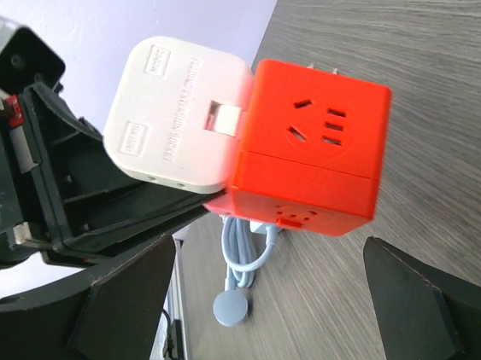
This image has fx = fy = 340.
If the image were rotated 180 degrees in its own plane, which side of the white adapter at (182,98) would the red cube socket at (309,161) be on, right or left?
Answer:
Left
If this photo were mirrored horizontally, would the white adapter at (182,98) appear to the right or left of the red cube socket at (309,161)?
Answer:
Right
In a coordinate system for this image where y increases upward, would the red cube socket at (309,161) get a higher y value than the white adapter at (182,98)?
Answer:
No
